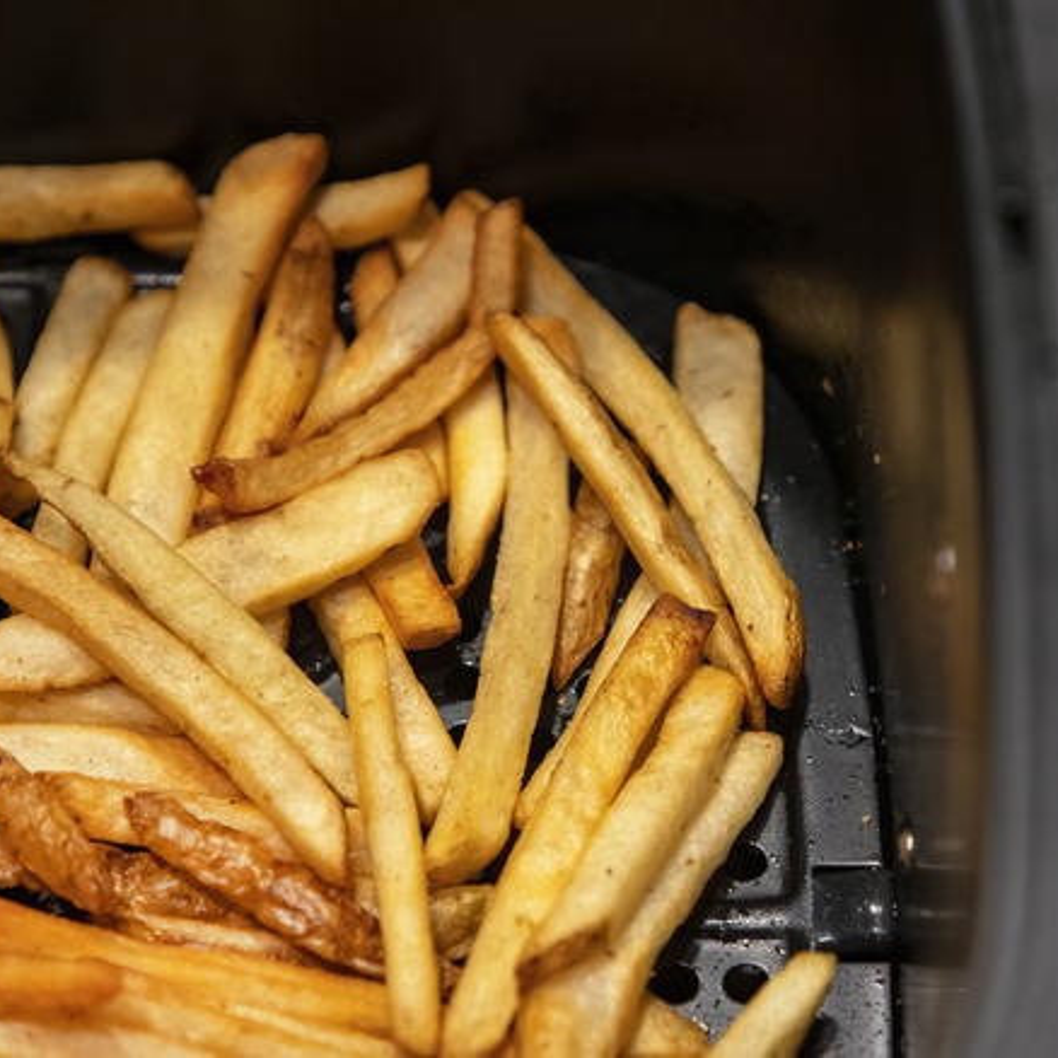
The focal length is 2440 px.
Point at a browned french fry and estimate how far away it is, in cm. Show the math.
Position in the image: (682, 474)
Edges: (537, 237), (798, 677)
Apparent size = √((798 − 537)² + (677 − 237)²) = 512 px
Actual size ≈ 8.0 cm
Distance = focal length × actual size / apparent size = 2440 × 8.0 / 512 = 38.1 cm
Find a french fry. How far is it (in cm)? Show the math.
Position in the image: (510, 650)
Edges: (467, 878), (539, 409)
Apparent size = √((539 − 467)² + (878 − 409)²) = 474 px
Actual size ≈ 7.0 cm
Distance = focal length × actual size / apparent size = 2440 × 7.0 / 474 = 36.0 cm
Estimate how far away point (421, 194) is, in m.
0.42
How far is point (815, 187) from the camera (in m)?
0.40
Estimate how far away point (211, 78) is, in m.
0.42
